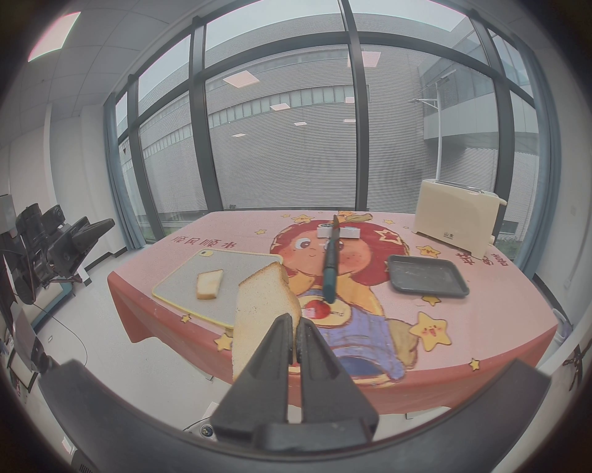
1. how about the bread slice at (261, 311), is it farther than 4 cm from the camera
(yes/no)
yes
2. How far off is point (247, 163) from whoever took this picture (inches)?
about 56.3 in
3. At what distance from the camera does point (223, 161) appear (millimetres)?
about 1474 mm
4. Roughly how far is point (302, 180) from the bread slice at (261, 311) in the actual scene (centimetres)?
about 139.7 cm
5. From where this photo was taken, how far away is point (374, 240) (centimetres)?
about 40.2 cm
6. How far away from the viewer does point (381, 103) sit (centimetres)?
about 89.3 cm
